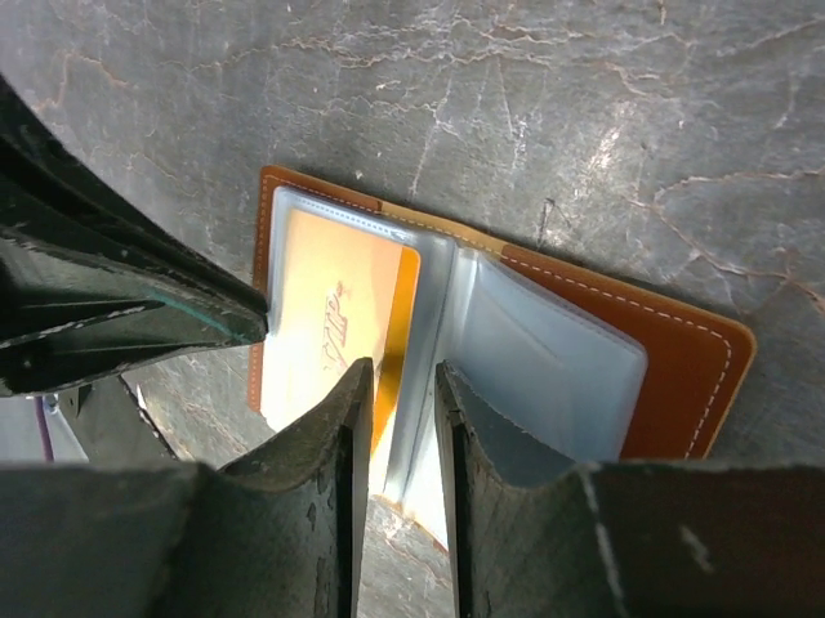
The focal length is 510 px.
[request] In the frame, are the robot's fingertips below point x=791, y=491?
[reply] No.
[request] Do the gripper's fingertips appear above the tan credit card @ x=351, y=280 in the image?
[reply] No.
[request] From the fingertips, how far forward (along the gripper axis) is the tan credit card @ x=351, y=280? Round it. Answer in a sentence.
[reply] Along the gripper's pointing direction, the tan credit card @ x=351, y=280 lies ahead of the fingertips by 1 inch.
